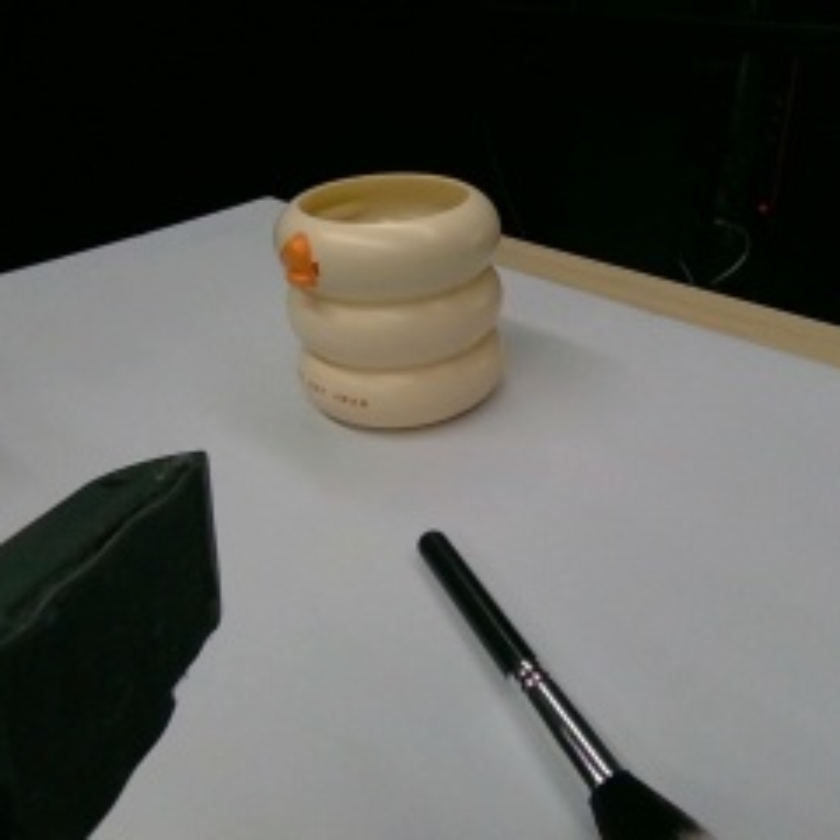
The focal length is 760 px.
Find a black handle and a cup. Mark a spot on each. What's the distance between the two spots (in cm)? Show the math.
Black handle: pixel (509, 649), depth ≈ 23.7 cm
Cup: pixel (383, 236), depth ≈ 31.0 cm
Difference in the image plane ≈ 15.5 cm
Depth difference = 31.0 − 23.7 = 7.3 cm
Straight-line distance = √(difference in the image plane² + depth difference²) = √(15.5² + 7.3²) = 17.1 cm
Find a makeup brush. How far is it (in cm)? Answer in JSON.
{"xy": [621, 796], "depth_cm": 19.1}
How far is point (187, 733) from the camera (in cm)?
22.6
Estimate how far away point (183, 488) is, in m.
0.073
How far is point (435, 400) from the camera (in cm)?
35.3
